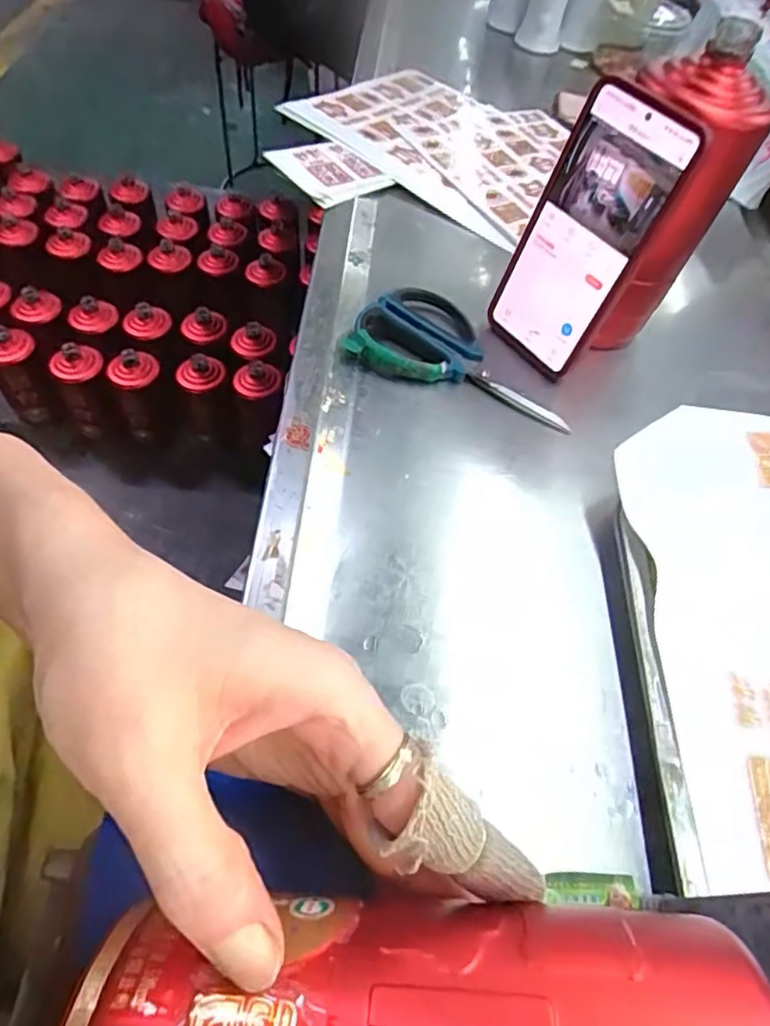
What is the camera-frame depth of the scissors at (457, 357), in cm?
43.8
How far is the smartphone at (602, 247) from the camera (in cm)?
40.3
